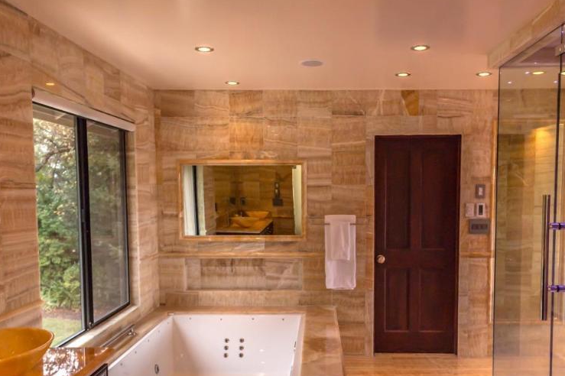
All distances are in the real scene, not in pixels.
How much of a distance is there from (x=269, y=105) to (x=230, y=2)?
6.81 feet

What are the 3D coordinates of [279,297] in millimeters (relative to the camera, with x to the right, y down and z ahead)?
(-24, 1030, 4466)

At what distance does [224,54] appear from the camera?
334 centimetres

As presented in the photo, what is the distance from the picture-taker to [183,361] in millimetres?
4080

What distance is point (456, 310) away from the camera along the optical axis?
4.34 meters

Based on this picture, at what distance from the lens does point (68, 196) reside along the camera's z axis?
10.7 ft

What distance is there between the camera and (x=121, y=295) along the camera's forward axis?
3.93 m

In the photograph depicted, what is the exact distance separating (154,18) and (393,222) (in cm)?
276

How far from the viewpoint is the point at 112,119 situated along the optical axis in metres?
3.61

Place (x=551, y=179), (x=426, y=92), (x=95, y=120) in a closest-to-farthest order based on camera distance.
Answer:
(x=551, y=179), (x=95, y=120), (x=426, y=92)

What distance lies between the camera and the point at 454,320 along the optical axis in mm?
4360

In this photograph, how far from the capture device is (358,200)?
4.43 m

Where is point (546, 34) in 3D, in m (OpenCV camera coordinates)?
(1.40, -0.81, 2.56)

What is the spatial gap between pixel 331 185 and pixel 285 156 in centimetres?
50

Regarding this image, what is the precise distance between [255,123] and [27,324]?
2635 millimetres

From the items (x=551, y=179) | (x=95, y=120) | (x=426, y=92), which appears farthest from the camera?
(x=426, y=92)

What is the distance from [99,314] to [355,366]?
2.17 metres

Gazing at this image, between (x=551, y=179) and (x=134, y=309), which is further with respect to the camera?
(x=134, y=309)

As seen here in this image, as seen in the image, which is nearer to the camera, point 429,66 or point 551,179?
point 551,179

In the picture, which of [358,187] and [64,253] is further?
[358,187]

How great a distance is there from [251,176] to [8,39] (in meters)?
2.38

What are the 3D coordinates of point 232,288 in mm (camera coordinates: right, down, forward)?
(-461, 949, 4512)

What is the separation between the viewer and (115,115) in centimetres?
367
